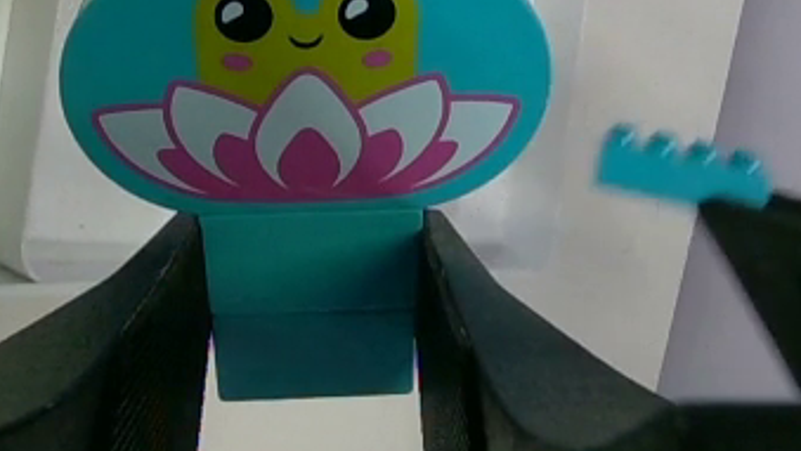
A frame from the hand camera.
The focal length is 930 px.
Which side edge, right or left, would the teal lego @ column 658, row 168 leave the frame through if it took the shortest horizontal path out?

right

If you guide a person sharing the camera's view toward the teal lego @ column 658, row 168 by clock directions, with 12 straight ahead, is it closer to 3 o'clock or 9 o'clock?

3 o'clock

